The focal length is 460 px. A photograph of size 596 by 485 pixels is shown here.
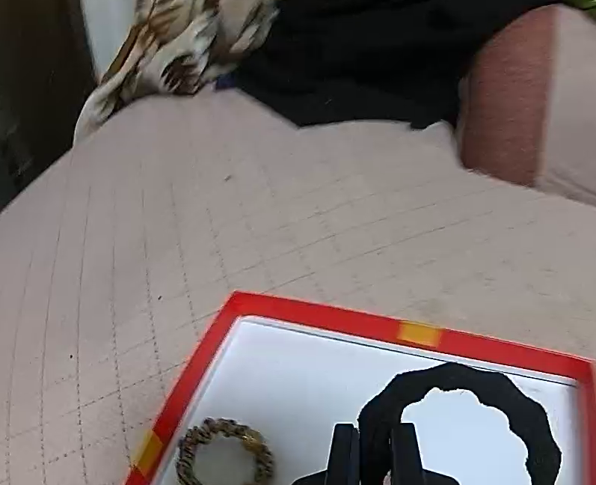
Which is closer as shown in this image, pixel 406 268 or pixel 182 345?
pixel 182 345

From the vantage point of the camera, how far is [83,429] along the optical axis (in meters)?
0.28

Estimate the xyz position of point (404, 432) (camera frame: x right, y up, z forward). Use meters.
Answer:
(0.027, -0.049, 0.109)

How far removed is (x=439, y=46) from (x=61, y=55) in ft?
2.75

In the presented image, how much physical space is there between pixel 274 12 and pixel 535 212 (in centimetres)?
47.6

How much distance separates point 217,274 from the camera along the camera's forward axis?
0.40m

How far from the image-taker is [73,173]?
0.59 metres

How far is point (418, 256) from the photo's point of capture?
40.0 cm

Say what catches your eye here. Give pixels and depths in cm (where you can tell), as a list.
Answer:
- red-rimmed tray (170,418): 26.5 cm
- pink quilted seat (81,298): 39.2 cm
- gold-brown beaded ring (224,471)
- black wavy ring (537,455)

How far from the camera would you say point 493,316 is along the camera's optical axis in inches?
13.30

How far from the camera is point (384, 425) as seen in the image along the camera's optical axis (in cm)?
11.8

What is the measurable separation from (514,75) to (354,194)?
247 mm

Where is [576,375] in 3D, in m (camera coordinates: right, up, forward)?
(0.191, -0.087, 0.265)

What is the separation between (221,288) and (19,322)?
8.15 inches

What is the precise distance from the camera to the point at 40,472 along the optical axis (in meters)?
0.26

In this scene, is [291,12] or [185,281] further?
[291,12]

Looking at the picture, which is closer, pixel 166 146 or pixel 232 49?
pixel 166 146

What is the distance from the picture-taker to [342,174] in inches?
19.57
